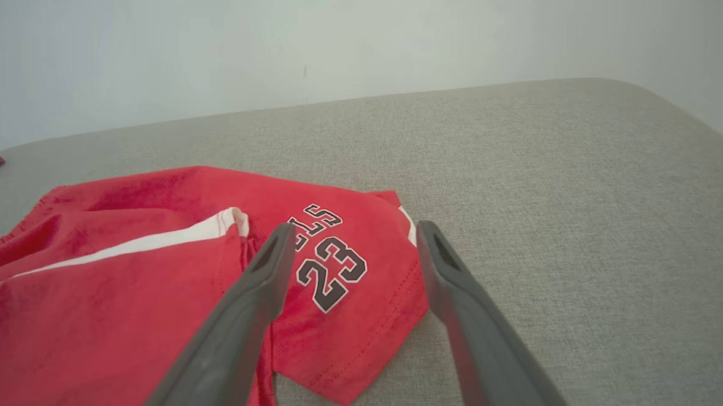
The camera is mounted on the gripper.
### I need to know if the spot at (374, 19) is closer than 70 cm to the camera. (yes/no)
Yes.

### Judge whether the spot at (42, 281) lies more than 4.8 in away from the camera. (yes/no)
Yes.

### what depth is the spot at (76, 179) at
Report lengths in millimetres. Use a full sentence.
The spot at (76, 179) is at a depth of 321 mm.

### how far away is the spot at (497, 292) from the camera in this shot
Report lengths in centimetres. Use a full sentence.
Measured from the camera, the spot at (497, 292) is 17.4 cm away.

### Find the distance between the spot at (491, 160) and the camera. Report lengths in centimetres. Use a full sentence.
The spot at (491, 160) sits 26.5 cm from the camera.

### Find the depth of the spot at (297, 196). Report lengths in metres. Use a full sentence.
Looking through the camera, the spot at (297, 196) is about 0.215 m away.

